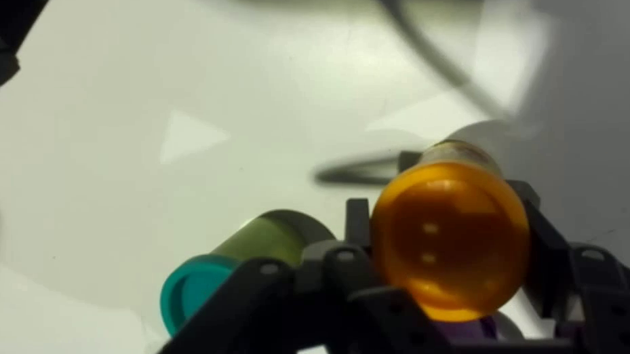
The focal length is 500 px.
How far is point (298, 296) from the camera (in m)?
0.117
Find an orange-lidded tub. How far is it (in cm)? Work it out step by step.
Position in the image: (452, 243)
Endpoints: (396, 176), (514, 294)
Apparent size = √((514 − 396)² + (294 − 176)²) = 167 px
Actual size ≈ 4.9 cm
Distance = focal length × actual size ÷ apparent size = 500 × 4.9 ÷ 167 = 14.7 cm
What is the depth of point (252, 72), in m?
0.213
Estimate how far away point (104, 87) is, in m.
0.237
